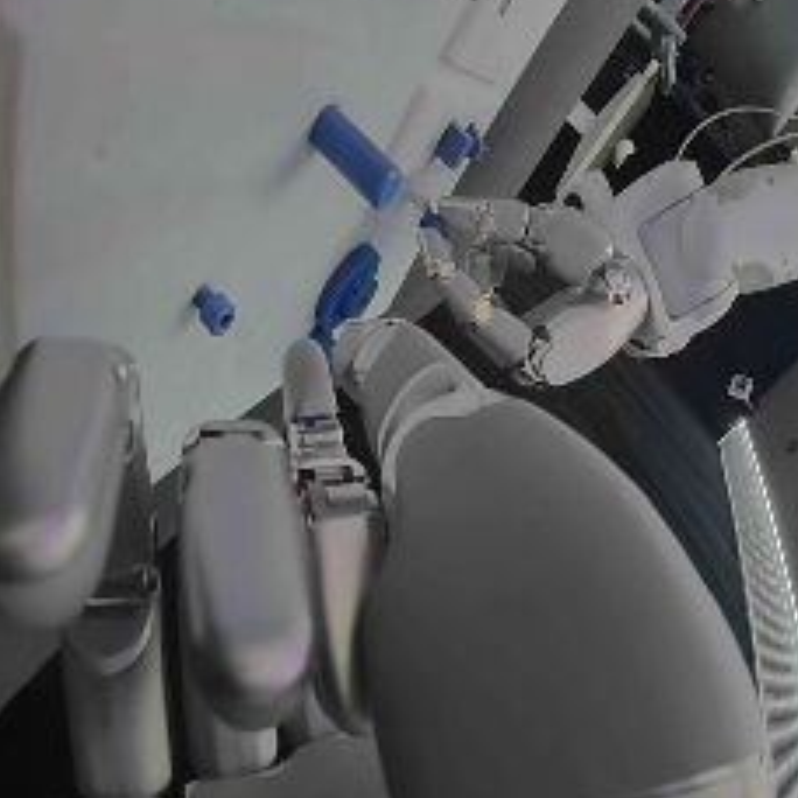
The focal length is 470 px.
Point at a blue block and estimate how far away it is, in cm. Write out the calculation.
Pixel: (334, 134)
Endpoints: (318, 120), (395, 197)
Size in pixels = sqrt((395 - 318)^2 + (197 - 120)^2) = 109 px
Real size ≈ 3.9 cm
Depth = focal length * real size / size in pixels = 470 * 3.9 / 109 = 16.8 cm
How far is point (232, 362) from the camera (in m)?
0.26
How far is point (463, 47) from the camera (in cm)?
22.9
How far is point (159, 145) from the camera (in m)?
0.11
